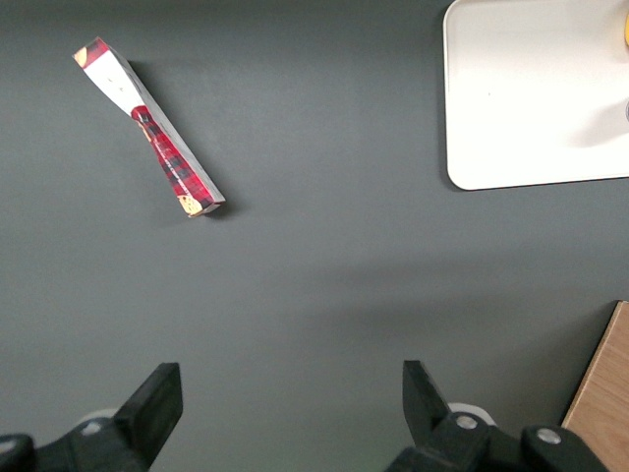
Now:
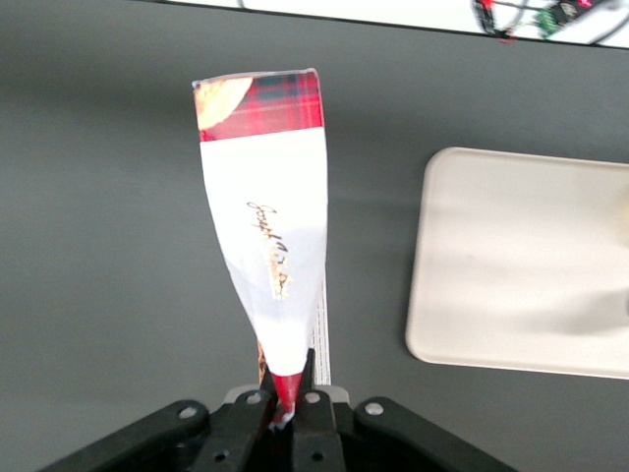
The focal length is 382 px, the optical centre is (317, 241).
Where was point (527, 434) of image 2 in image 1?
[558, 239]
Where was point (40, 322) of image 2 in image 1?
[137, 217]
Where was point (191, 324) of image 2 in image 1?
[265, 194]
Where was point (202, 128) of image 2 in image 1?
moved
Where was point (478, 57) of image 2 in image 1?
out of view
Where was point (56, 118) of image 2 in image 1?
[119, 33]
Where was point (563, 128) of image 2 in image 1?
out of view
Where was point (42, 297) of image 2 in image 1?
[135, 195]
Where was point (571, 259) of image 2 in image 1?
[574, 81]
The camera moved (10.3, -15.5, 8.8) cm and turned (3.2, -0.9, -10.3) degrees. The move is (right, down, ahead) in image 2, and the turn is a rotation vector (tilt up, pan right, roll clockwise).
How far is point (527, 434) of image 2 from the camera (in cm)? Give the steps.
Same point in image 1: (558, 239)
Lens distortion: small
Corrected for the turn = (558, 239) rotated by (-3.2, 0.9, 10.3) degrees = (562, 305)
Shift in y = 305 - 434 = -129 px
Pixels from centre = 305 - 241 = 64 px
Depth = (focal length * move down - pixels from centre * move ahead) / shift = (382 * (-15.5) - 64 * 8.8) / (-129) = (-5921 - 563.2) / (-129) = -6484.2 / (-129) = 50.3 cm
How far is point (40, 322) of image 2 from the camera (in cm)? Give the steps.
Same point in image 1: (137, 217)
Lens distortion: small
Corrected for the turn = (137, 217) rotated by (-3.2, 0.9, 10.3) degrees = (150, 207)
Shift in y = 207 - 322 = -115 px
Pixels from centre = 207 - 241 = -34 px
Depth = (focal length * move down - pixels from centre * move ahead) / shift = (382 * (-15.5) - (-34) * 8.8) / (-115) = (-5921 - (-299.2)) / (-115) = -5621.8 / (-115) = 48.9 cm
